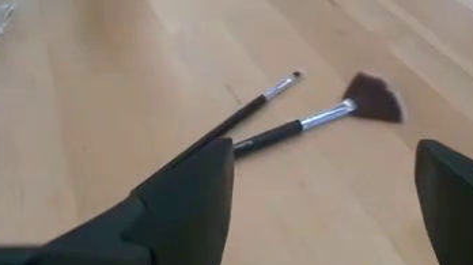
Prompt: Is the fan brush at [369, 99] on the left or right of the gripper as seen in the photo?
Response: right

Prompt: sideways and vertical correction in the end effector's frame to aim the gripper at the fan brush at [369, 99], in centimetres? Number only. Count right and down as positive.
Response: (4.7, 5.3)

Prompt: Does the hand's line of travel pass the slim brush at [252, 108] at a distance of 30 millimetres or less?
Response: No.

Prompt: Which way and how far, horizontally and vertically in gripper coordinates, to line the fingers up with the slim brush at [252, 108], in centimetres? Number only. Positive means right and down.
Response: (-3.2, 5.7)

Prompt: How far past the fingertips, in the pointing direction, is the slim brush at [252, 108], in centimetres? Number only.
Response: 17.9

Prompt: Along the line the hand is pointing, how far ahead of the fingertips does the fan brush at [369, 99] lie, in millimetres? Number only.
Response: 184

